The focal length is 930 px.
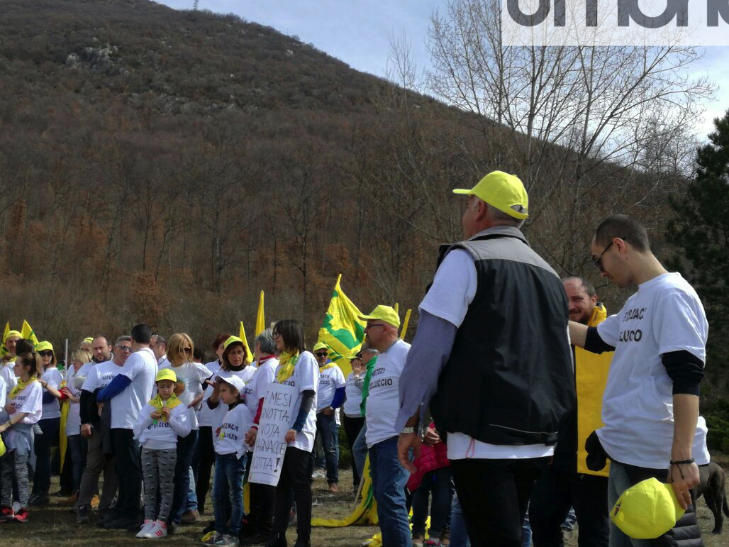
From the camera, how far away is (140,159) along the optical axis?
224 ft

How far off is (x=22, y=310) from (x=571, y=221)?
34.3 m

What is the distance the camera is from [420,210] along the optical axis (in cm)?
2095

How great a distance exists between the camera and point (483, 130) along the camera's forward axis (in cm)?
1878

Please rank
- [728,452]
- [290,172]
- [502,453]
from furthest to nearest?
[290,172], [728,452], [502,453]

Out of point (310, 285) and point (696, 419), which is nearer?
point (696, 419)

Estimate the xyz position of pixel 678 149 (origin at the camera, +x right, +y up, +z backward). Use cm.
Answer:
(623, 246, -1873)

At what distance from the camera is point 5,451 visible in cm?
971

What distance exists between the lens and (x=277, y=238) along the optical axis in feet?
196

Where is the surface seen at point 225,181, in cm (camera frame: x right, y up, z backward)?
(-932, 615, -6256)

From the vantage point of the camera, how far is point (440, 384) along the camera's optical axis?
368 cm

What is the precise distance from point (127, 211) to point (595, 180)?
154 feet

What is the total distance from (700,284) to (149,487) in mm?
26175

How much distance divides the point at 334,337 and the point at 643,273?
9015 millimetres

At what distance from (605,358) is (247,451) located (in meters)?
4.31

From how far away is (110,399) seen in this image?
925cm

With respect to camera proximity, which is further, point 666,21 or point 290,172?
point 290,172

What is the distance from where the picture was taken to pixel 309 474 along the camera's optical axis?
25.3 ft

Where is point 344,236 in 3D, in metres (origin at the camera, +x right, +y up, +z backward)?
(-1.29, 2.33, -59.06)

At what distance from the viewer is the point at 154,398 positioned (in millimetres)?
9023

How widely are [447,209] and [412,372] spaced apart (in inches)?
648

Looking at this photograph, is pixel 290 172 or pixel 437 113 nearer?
pixel 437 113

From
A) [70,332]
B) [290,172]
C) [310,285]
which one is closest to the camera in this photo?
[70,332]
